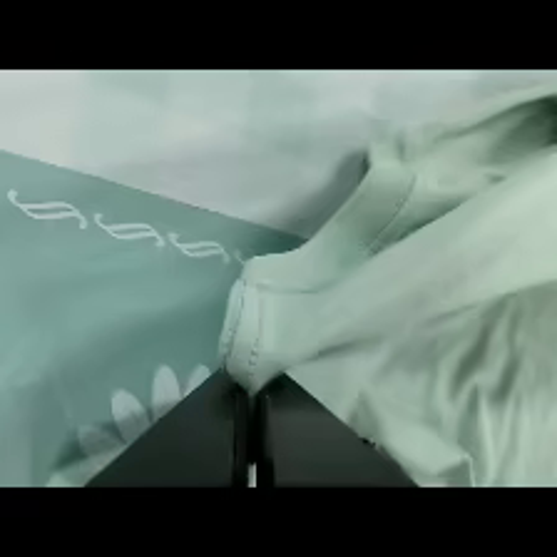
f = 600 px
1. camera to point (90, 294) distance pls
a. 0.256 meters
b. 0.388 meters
a
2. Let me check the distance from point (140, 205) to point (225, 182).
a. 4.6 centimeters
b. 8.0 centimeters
a
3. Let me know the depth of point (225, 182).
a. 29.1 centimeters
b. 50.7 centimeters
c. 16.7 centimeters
a
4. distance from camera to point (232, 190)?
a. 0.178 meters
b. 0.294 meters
b
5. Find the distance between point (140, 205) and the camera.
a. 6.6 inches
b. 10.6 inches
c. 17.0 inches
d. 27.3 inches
b
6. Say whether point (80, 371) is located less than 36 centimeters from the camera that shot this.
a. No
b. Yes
b
